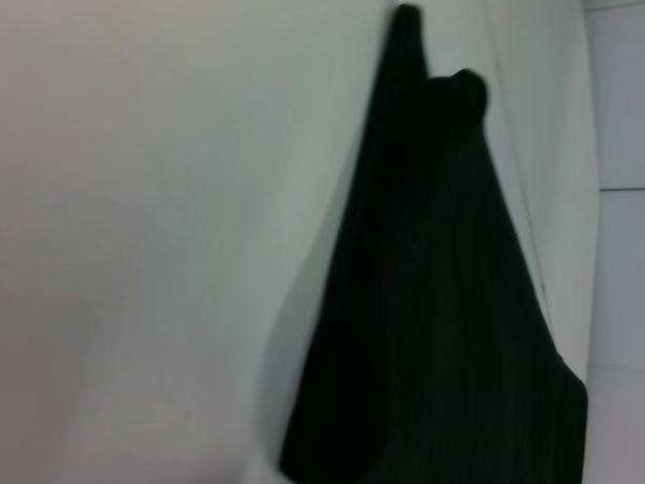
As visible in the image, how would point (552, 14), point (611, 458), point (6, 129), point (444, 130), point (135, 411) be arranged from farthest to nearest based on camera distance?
1. point (611, 458)
2. point (552, 14)
3. point (444, 130)
4. point (135, 411)
5. point (6, 129)

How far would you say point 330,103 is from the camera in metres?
0.24

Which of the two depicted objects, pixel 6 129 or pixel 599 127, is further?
pixel 599 127

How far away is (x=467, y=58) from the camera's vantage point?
41.0cm

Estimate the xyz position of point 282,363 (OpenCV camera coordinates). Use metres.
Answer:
(-0.013, 0.039, 0.204)

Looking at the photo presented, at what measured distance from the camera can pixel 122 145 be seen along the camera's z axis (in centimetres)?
14.6

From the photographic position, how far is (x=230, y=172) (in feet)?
0.58

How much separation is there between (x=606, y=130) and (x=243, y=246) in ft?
3.60

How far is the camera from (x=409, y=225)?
278 mm

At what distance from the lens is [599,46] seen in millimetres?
1027

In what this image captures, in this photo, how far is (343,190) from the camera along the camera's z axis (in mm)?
245

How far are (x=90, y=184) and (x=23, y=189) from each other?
0.052 ft

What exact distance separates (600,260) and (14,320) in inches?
45.48

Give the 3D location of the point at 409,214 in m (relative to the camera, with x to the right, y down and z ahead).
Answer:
(0.038, -0.012, 0.278)

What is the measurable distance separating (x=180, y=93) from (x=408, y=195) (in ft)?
0.47

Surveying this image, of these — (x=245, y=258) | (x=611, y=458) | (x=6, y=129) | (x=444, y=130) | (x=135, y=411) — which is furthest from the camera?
(x=611, y=458)

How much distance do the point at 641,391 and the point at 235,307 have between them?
975 millimetres

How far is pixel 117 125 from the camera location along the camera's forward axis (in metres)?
0.14

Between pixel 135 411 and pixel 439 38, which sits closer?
pixel 135 411

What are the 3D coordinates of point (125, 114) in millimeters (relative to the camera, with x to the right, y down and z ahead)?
(-45, -30, 147)

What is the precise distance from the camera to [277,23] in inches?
7.99

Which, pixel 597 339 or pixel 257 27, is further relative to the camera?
pixel 597 339

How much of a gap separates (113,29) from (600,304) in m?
1.09
